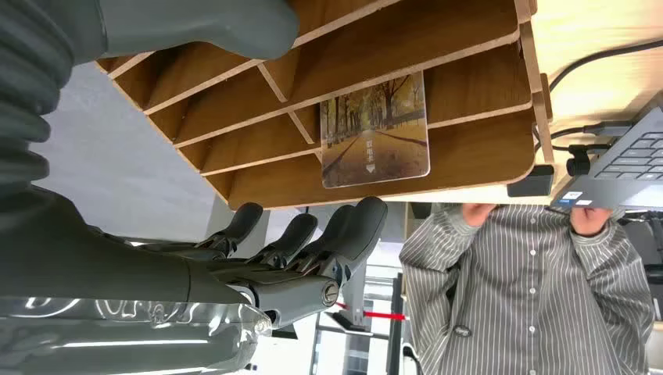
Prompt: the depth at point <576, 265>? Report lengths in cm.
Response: 55.8cm

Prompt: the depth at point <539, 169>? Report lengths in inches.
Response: 11.6in

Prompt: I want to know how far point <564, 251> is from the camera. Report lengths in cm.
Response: 56.2cm

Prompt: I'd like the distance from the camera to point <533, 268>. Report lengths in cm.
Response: 56.5cm

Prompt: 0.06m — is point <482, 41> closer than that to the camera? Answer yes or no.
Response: No

